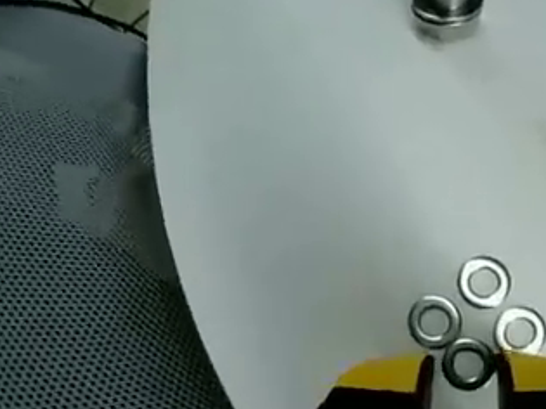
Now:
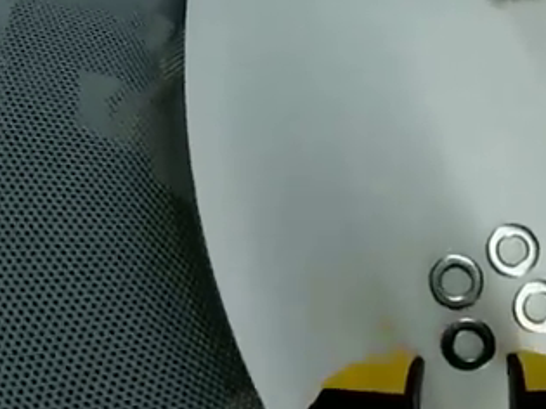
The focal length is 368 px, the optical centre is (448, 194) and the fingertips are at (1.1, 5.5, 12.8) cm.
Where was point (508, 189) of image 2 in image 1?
[472, 223]
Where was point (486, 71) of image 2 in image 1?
[432, 114]
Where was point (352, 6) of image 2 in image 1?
[300, 70]
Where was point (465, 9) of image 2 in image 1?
[404, 57]
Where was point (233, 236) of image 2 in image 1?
[219, 307]
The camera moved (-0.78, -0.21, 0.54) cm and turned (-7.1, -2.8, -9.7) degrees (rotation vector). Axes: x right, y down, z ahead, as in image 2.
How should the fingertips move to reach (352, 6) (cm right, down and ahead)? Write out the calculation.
In image 1: (300, 70)
Lens distortion: too large to triangulate
Depth by eye ≈ 16.0 cm
Right of the camera ≈ -4.7 cm
Down from the camera ≈ -9.3 cm
Offset = (right, down, depth) − fingertips = (-4.7, -9.3, 16.0) − (1.1, 5.5, 12.8) = (-5.8, -14.8, 3.2) cm
Is that point where the fingertips would close? no
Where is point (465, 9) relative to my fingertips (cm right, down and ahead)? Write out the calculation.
In image 1: (404, 57)
Lens distortion: too large to triangulate
Depth by eye ≈ 15.8 cm
Right of the camera ≈ 0.8 cm
Down from the camera ≈ -8.7 cm
Offset = (right, down, depth) − fingertips = (0.8, -8.7, 15.8) − (1.1, 5.5, 12.8) = (-0.3, -14.2, 3.0) cm
Is that point where the fingertips would close? no
